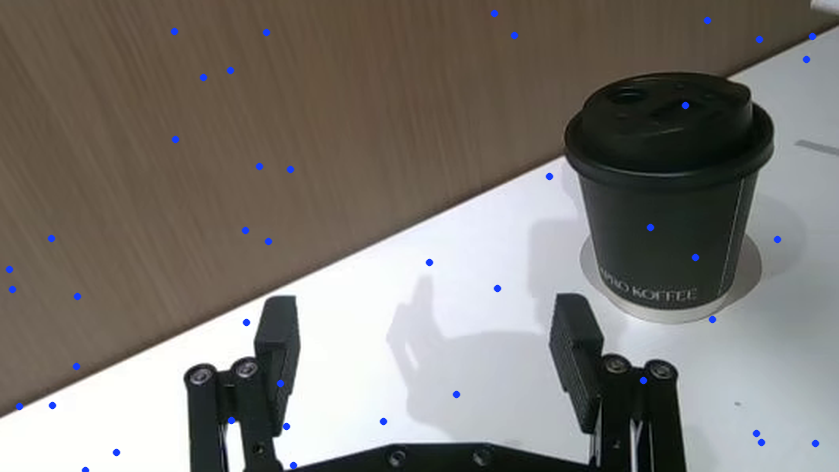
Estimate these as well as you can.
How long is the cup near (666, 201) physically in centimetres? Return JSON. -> {"result_cm": 11.3}
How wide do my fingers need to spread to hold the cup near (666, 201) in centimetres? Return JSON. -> {"result_cm": 7.1}
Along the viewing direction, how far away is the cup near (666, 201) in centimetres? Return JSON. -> {"result_cm": 26.1}
